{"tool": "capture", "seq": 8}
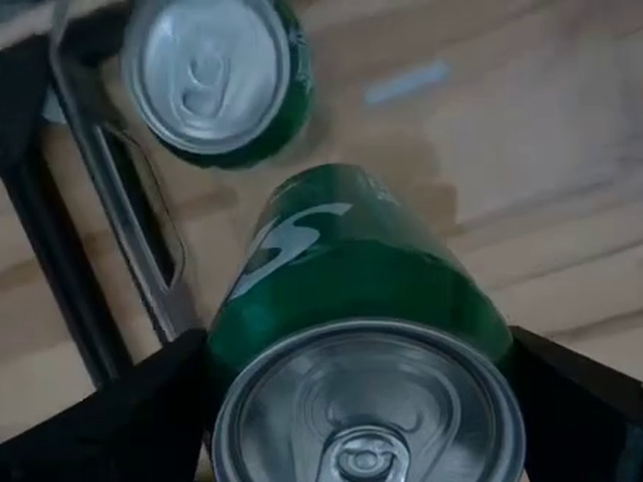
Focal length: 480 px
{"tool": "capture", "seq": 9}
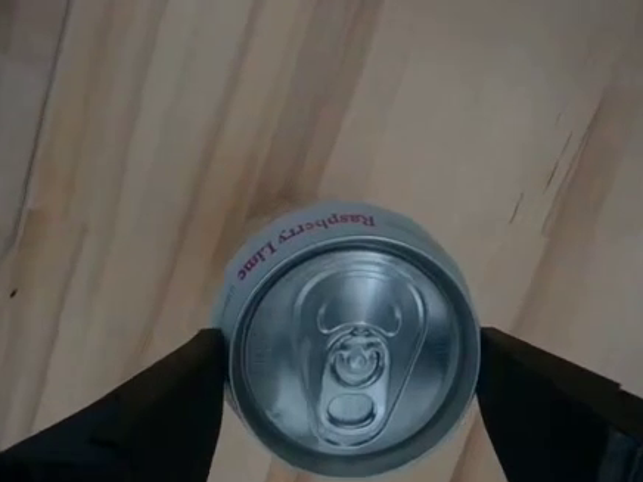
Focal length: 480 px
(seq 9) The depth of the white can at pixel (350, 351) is 4.0 in.
